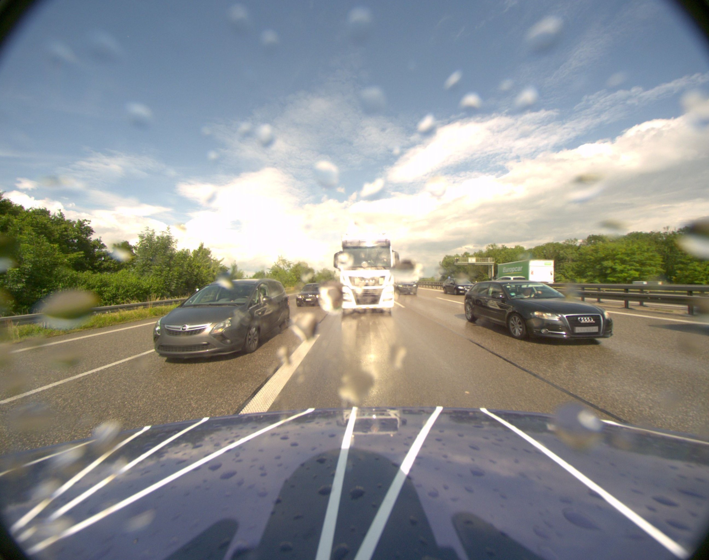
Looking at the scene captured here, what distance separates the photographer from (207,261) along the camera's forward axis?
27295 mm

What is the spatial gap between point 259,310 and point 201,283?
1820 cm

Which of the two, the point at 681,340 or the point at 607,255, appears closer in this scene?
the point at 681,340

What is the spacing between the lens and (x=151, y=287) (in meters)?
16.3

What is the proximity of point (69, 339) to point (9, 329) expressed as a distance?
130 cm

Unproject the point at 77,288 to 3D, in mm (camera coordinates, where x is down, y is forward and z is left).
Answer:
(265, 12213, 13664)

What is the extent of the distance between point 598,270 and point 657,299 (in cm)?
4644

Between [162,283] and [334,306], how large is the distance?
12203mm

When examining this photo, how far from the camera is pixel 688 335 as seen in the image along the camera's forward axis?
20.8 ft

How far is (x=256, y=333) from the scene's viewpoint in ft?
18.8

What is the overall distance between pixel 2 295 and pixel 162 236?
9.51m

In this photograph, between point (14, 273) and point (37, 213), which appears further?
point (37, 213)

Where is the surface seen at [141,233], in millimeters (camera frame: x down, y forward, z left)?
(-3441, 17499, 15068)

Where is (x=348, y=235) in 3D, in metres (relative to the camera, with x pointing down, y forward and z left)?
(-2.14, 11.25, 0.36)

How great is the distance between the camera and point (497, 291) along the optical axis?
8738 millimetres

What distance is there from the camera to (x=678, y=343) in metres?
5.70

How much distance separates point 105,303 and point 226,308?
1325 cm

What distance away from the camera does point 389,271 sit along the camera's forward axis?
438 inches

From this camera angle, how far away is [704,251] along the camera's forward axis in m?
35.2

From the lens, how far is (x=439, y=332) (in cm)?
740

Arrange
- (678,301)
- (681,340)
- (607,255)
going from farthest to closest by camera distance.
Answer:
(607,255) → (678,301) → (681,340)

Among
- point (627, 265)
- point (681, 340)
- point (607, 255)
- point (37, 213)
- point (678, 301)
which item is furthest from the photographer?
point (607, 255)

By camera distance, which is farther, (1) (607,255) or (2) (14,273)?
(1) (607,255)
